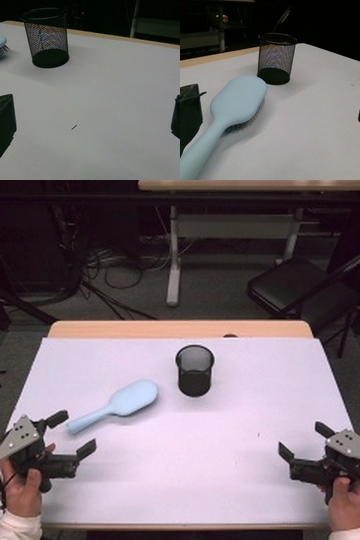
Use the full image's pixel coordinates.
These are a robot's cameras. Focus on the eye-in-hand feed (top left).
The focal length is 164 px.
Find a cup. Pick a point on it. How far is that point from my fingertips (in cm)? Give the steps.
Where the fingertips would meet: pixel (91, 99), depth ≈ 11.2 cm
Cup: pixel (47, 37), depth ≈ 30.1 cm
Ahead = object depth - fingertip depth = 30.1 - 11.2 = 18.9 cm
Right of the fingertips ≈ -6.7 cm
Down from the fingertips ≈ -10.4 cm
Straight-line distance = √(ahead² + right² + down²) = √(18.9² + (-6.7)² + (-10.4)²) = 22.6 cm
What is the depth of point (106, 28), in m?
1.749
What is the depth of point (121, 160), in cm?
17.7
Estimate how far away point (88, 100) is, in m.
0.256
